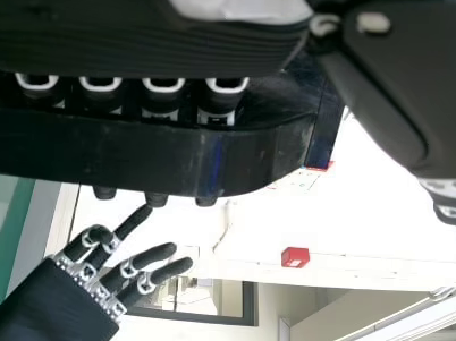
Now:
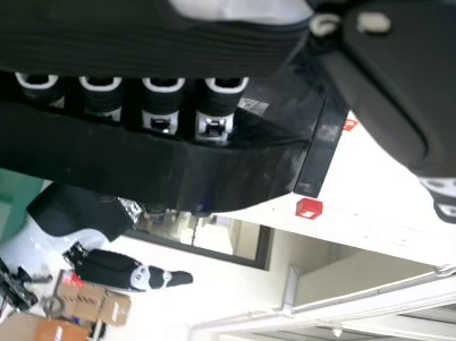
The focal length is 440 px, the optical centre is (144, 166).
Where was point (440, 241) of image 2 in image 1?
[432, 267]
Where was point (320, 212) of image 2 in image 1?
[307, 259]
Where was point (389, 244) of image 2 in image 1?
[380, 279]
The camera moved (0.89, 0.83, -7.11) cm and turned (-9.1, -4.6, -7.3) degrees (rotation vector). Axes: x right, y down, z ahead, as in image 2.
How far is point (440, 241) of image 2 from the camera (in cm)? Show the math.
Same point in image 1: (432, 267)
Lens distortion: too large to triangulate
Depth by eye ~ 144.1 cm
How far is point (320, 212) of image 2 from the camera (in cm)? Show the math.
Same point in image 1: (307, 259)
Lens distortion: too large to triangulate
Depth by eye ~ 138.0 cm
